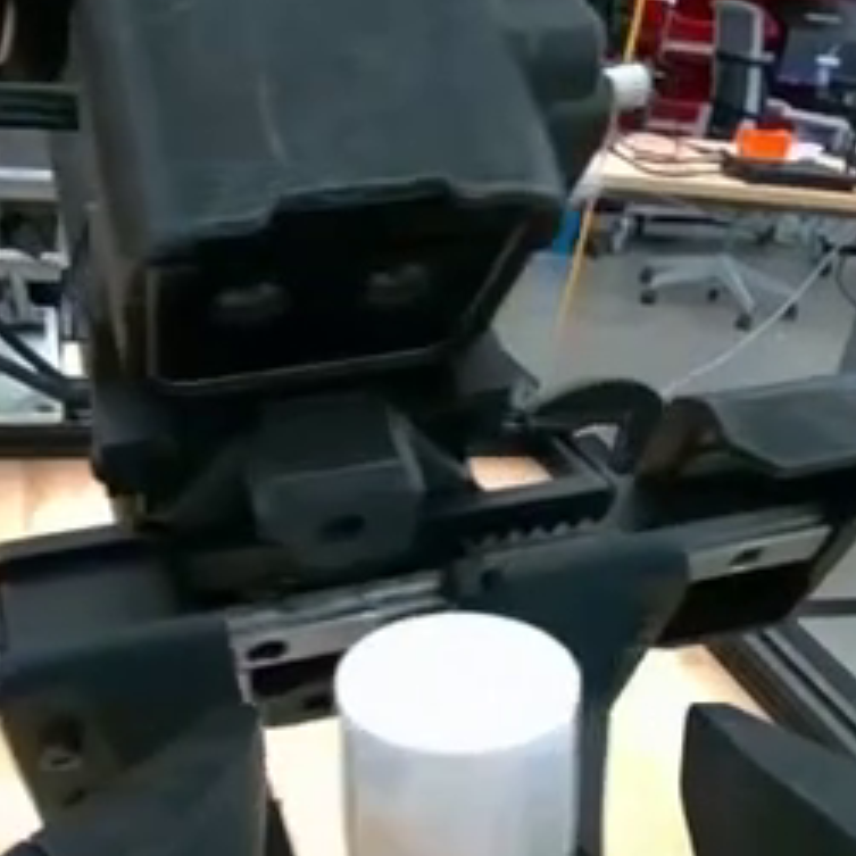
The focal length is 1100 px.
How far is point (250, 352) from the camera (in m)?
0.139
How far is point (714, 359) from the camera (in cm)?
350.2
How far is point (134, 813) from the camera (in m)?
0.079
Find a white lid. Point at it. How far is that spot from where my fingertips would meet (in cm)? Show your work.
Where the fingertips would meet: at (474, 744), depth ≈ 10.9 cm
White lid: at (455, 687), depth ≈ 10.2 cm
Ahead = object depth − fingertip depth = 10.2 − 10.9 = -0.7 cm
Right of the fingertips ≈ -0.2 cm
Down from the fingertips ≈ -0.6 cm
Distance = √(ahead² + right² + down²) = √((-0.7)² + (-0.2)² + (-0.6)²) = 0.9 cm
